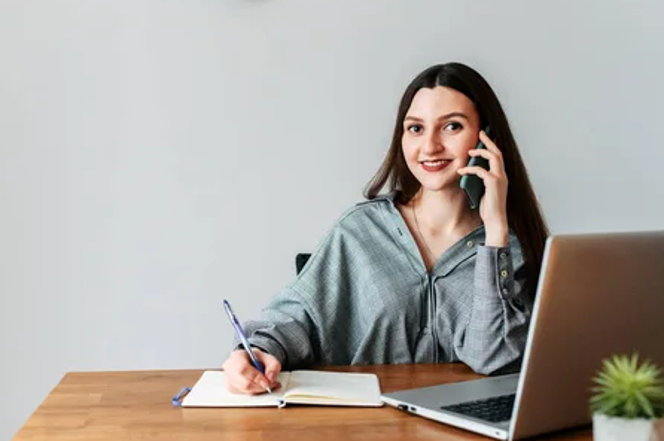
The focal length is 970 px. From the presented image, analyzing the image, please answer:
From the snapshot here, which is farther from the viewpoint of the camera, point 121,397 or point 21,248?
point 21,248

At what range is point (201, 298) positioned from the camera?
3236mm

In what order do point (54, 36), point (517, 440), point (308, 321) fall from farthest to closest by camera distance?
1. point (54, 36)
2. point (308, 321)
3. point (517, 440)

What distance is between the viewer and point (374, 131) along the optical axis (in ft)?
10.8

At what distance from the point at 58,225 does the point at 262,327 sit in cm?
139

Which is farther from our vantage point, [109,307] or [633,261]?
[109,307]

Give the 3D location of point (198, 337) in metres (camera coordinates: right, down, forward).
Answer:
(-0.44, 0.39, 3.25)

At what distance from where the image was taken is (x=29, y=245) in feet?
10.3

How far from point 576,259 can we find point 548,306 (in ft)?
0.24

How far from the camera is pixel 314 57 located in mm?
3226

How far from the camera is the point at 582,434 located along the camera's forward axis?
142cm

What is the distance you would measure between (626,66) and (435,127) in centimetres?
153

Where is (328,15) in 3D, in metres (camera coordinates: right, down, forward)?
(-0.01, -0.68, 3.22)

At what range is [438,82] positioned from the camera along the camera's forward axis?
7.12ft

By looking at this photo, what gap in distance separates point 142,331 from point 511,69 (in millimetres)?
1529

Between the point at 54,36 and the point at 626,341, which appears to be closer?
the point at 626,341

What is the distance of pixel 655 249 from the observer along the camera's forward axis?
1.39 metres

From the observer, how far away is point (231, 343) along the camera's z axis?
328 centimetres

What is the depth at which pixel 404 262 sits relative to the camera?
2.15 metres

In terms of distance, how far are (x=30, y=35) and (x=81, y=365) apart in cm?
108

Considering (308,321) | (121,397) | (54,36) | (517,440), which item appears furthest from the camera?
(54,36)

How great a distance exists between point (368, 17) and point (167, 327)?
1.23m

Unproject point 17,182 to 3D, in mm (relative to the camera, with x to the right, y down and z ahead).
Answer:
(-1008, -122, 3136)
